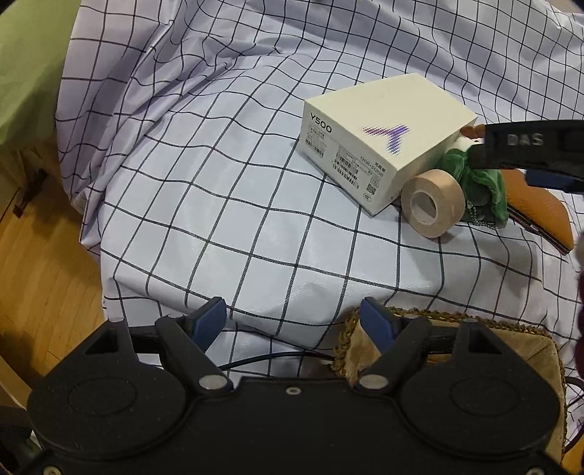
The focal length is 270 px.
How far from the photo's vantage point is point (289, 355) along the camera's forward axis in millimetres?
188

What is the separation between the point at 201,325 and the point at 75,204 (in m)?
0.28

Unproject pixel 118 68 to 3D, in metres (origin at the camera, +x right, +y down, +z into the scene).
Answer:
(-0.179, -0.173, 0.192)

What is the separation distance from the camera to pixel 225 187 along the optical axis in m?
0.21

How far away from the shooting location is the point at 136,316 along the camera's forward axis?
199 mm

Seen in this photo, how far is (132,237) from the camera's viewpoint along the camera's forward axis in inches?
7.70

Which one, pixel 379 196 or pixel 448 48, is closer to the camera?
pixel 379 196

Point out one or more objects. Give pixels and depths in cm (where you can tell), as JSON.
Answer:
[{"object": "white box", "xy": [379, 135], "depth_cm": 17.5}, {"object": "orange case", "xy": [540, 208]}, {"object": "checked cloth", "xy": [218, 204], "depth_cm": 20.6}, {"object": "green plush toy", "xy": [481, 182], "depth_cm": 17.1}]

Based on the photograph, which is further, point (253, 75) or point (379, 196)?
point (253, 75)

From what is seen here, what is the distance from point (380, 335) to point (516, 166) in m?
0.11

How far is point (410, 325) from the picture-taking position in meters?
0.09

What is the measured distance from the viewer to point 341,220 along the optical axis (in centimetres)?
20.1

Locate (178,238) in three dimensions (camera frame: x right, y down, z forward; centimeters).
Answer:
(-8.8, -0.1, 19.3)

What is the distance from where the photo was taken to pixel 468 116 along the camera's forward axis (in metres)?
0.22

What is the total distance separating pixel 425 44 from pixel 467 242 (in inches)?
12.50

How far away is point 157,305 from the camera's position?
198 millimetres

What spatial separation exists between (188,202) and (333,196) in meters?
0.12

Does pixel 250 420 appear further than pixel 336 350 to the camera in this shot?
No
